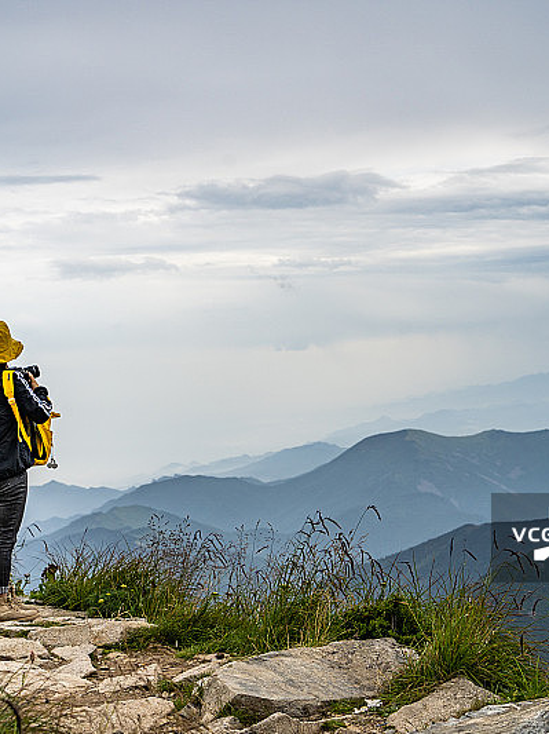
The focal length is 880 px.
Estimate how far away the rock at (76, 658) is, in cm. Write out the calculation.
Edge pixels: (52, 651), (94, 650)
Actual span ~ 31.0 cm
Span in the image = sqrt((94 - 52)**2 + (651 - 650)**2) = 42 px
Distance from the camera = focal length * actual span / span in the image = 880 * 31.0 / 42 = 649.5 cm
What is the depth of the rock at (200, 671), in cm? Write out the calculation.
Edge pixels: (174, 683), (222, 661)
Actual span ~ 35.2 cm
Span in the image = sqrt((222 - 174)**2 + (683 - 661)**2) = 53 px
Distance from the camera = focal length * actual span / span in the image = 880 * 35.2 / 53 = 584.5 cm
